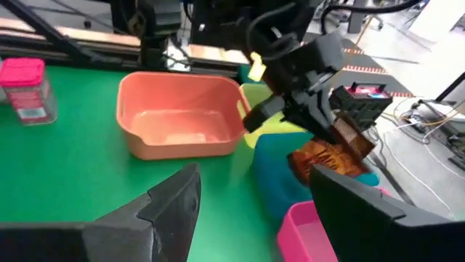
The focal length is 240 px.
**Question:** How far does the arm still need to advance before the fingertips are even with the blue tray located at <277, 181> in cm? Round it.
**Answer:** 20 centimetres

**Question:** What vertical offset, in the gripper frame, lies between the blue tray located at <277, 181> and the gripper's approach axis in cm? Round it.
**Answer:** 13 centimetres down

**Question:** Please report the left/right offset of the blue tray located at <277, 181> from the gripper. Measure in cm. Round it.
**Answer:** 5 centimetres right

